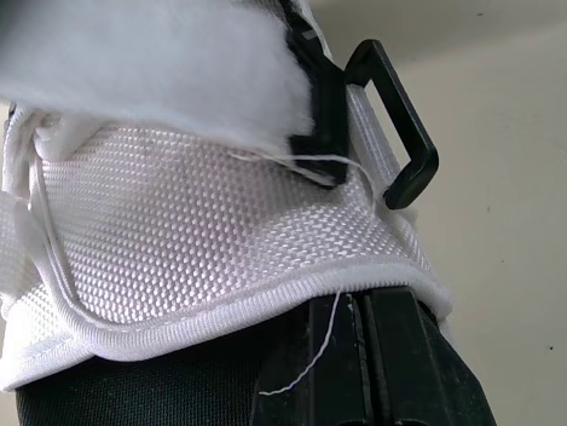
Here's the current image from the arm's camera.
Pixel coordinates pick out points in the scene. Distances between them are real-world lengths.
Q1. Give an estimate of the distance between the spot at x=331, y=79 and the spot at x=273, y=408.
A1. Around 6.6 centimeters

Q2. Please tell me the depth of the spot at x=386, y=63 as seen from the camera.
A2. Around 9.1 centimeters

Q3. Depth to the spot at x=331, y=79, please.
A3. Around 9.9 centimeters

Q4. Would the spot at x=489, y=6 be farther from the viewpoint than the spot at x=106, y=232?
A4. Yes

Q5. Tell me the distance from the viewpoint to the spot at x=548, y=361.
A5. Around 10.9 centimeters

